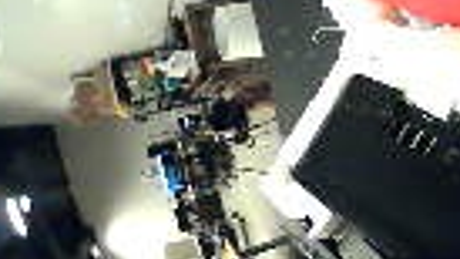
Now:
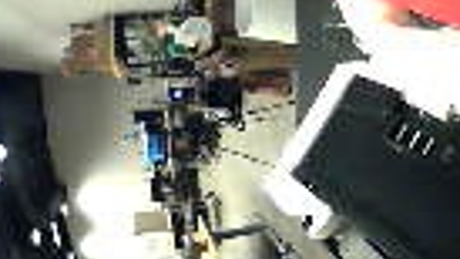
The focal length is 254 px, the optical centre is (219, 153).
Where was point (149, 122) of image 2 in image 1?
[164, 155]
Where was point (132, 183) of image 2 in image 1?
[157, 216]
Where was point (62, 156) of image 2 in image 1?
[85, 202]
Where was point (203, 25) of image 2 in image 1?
[187, 56]
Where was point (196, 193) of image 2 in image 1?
[221, 216]
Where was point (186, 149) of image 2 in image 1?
[204, 175]
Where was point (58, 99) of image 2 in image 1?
[74, 148]
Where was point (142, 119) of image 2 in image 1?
[157, 152]
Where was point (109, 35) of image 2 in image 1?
[108, 79]
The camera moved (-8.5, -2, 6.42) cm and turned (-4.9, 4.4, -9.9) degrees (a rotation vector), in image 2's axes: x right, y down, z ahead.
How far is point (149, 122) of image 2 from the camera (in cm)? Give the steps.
Same point in image 1: (164, 155)
Lens distortion: small
With the camera's turn undone = (164, 155) rotated by (4.9, -4.4, 9.9) degrees = (145, 122)
Disparity in x = 145 − 149 = -4 px, too small to triangulate
Depth by eye ≈ 517.4 cm
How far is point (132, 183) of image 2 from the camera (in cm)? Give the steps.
Same point in image 1: (157, 216)
Lens distortion: small
With the camera's turn undone = (157, 216) rotated by (4.9, -4.4, 9.9) degrees = (129, 181)
Disparity in x = 129 − 132 = -3 px, too small to triangulate
Depth by eye ≈ 611.6 cm
